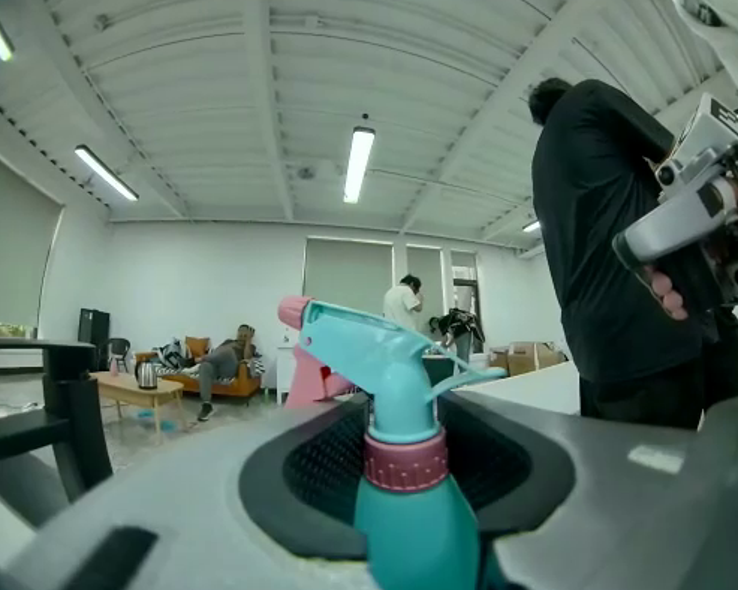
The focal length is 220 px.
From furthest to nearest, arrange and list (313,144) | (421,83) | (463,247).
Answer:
(463,247)
(313,144)
(421,83)

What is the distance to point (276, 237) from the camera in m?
3.725

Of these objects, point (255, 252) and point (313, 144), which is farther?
point (255, 252)

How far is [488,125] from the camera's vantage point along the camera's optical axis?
1.645 metres

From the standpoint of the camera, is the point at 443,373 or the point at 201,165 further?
the point at 443,373

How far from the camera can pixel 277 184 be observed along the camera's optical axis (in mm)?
2650

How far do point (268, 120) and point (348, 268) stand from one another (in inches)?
102.63

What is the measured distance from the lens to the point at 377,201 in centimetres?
347.0

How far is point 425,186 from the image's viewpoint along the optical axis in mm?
2951

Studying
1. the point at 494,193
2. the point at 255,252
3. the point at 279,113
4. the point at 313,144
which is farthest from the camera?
the point at 255,252

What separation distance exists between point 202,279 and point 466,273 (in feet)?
16.320

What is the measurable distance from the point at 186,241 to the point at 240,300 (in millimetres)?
1468

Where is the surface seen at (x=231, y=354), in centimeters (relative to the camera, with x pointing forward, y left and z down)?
(255.7, 168.7, 72.3)

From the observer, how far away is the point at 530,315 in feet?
14.896

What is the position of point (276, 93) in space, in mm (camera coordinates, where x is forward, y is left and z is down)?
(1556, 882, -1776)

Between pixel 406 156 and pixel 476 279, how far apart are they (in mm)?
3133

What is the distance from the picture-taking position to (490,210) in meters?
3.513

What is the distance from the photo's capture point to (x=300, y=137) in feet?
6.923

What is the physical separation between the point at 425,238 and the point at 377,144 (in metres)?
2.502

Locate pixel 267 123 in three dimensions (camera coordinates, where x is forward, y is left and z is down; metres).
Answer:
(1.690, 0.965, -1.537)

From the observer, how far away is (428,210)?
12.005 ft

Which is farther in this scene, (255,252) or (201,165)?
(255,252)

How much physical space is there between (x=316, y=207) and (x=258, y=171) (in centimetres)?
118.0
